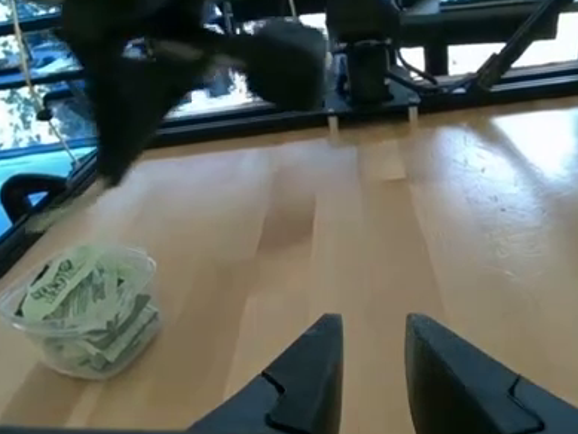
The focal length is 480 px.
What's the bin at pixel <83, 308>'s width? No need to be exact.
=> 9 cm
